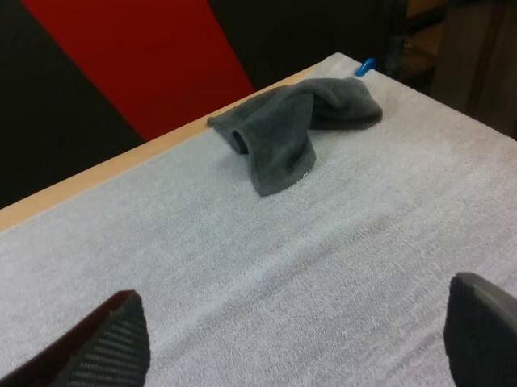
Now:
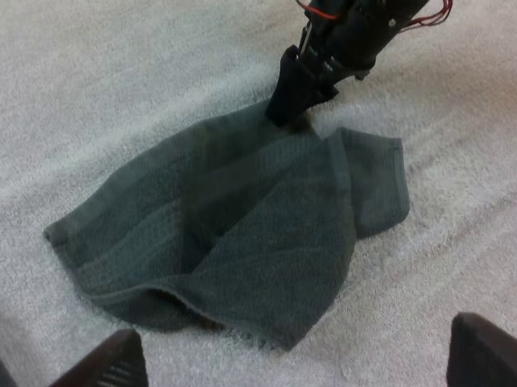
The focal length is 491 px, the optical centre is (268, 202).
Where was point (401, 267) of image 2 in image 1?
out of view
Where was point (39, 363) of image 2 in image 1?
out of view
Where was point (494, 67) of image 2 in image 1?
out of view
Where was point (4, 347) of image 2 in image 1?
out of view
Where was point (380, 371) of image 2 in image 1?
out of view
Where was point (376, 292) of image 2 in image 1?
out of view
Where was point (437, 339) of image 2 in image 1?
out of view
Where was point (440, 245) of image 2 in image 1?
out of view
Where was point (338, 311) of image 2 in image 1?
out of view
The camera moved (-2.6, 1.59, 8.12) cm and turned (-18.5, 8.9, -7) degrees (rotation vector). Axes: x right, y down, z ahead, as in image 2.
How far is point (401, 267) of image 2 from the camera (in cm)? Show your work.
Same point in image 1: out of view, so can't triangulate
Depth ≈ 40.2 cm
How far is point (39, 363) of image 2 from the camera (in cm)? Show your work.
Same point in image 1: out of view, so can't triangulate
Depth ≈ 33.0 cm
